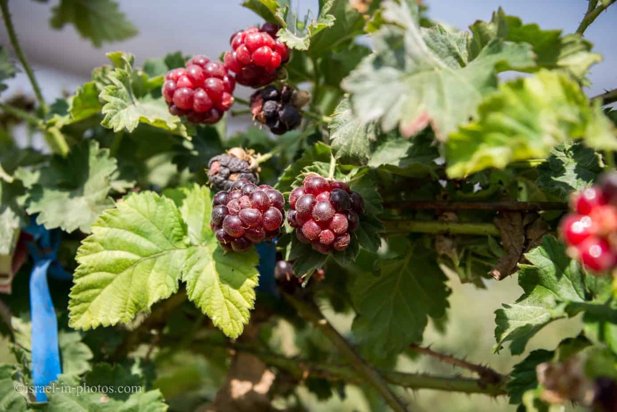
Input: Looking at this photo, what's the depth of the green leaf at 128,261 (cm)?
Output: 27.4 cm
Input: Is it the ripe blackberry at 324,213 or the berry stem at 350,376 that's farther from the camera?
Output: the berry stem
Input: From the camera's point of view, is point 131,214 or point 15,308 farther away?
Output: point 15,308
Input: distance camera the blue plastic ribbon at 44,306
Measure in cm.
Output: 30.1 cm
